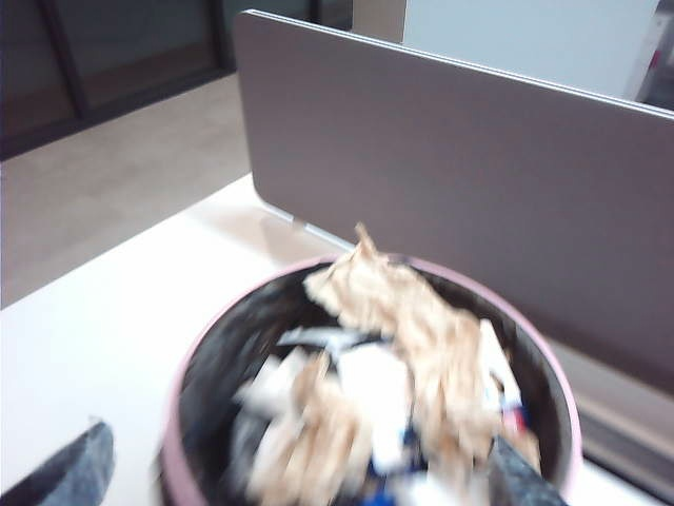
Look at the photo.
(1) How do the point at (x=595, y=339) and the point at (x=178, y=286) compare, which is closer to the camera? Return JSON.
Solution: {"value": "point at (x=595, y=339)"}
(2) Quick one: depth of the point at (x=187, y=162)? Measure in metres. Round it. Return JSON.
Solution: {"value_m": 2.49}
(3) How much farther into the scene does the point at (x=238, y=51) lie than the point at (x=359, y=50)? Measure in metres. Round it. Return JSON.
Solution: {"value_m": 0.13}
(4) Range to the point at (x=53, y=110)? Measure in metres. Round it. Return JSON.
Solution: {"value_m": 2.69}
